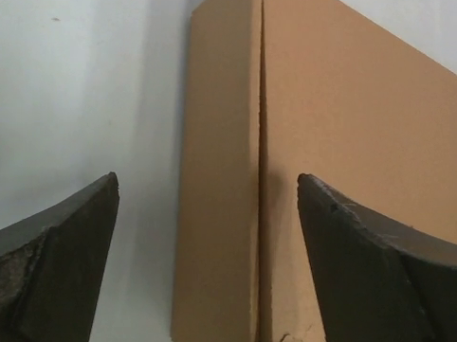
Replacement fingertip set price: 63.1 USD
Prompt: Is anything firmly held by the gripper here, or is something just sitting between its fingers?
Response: Not clearly held; a brown item sits between the fingers

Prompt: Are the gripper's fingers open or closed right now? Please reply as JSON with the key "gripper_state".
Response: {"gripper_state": "open"}

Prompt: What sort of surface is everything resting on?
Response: A plain, pale grey surface

Prompt: Give the lateral move that would center the gripper on the box located at (221, 194). Give it in inches.
Response: right by 0.3 in

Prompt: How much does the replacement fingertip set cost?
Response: 63.1 USD

